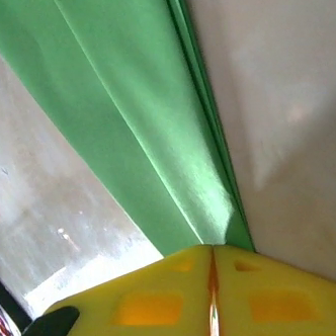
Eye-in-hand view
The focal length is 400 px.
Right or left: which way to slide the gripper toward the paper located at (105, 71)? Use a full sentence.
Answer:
In this image, the paper located at (105, 71) sits on the gripper's left.
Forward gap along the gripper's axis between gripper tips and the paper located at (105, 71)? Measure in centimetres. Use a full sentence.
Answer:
Counting only the direction the gripper points, the paper located at (105, 71) is ahead of the jaw tips by 1.9 centimeters.
